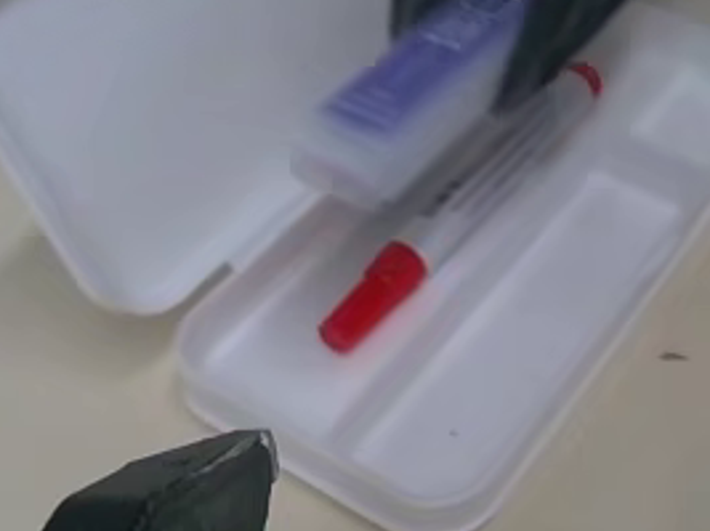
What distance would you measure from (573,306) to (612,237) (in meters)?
0.03

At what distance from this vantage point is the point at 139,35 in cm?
24.8

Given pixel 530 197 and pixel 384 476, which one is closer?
pixel 384 476

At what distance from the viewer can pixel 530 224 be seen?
292mm

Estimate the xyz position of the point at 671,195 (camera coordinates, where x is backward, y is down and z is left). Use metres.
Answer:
(-0.296, -0.021, -0.091)

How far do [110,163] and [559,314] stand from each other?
0.11 metres

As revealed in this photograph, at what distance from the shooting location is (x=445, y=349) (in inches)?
10.49

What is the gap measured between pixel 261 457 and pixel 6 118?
0.484ft

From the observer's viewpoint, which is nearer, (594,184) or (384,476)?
(384,476)

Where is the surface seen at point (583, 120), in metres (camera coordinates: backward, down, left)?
(-0.317, -0.044, -0.069)

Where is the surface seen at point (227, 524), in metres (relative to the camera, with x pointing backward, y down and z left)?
(-0.092, 0.022, 0.011)

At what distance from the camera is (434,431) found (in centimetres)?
25.1

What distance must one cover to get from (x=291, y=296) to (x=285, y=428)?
44 mm

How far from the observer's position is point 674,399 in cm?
25.1

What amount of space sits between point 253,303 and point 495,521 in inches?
3.45

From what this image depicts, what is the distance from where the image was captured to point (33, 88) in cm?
23.3

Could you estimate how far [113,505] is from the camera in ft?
0.26

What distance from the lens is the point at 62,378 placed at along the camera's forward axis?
273mm

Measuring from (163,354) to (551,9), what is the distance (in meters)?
0.13

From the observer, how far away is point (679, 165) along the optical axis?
0.997 ft
